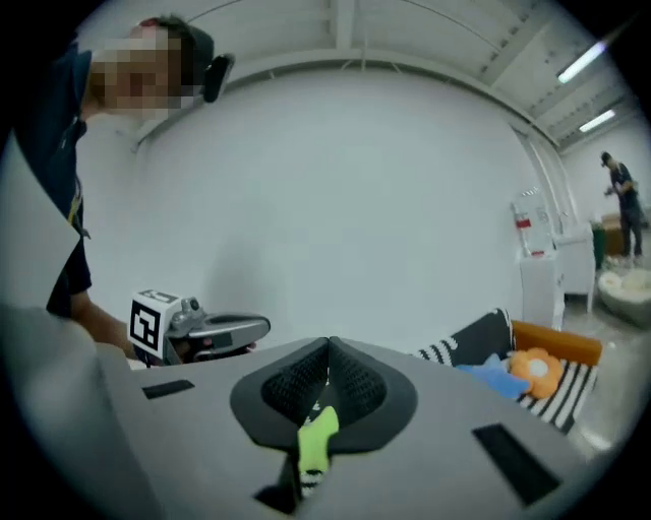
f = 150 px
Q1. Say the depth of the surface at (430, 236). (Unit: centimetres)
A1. 71.8 cm

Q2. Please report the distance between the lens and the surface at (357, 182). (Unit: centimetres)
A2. 73.0 cm

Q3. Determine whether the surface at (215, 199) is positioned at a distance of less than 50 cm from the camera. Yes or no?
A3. no

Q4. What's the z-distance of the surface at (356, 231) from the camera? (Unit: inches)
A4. 27.8 in

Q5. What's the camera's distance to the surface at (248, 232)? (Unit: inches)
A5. 27.0 in

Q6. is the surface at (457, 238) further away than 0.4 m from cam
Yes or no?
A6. yes

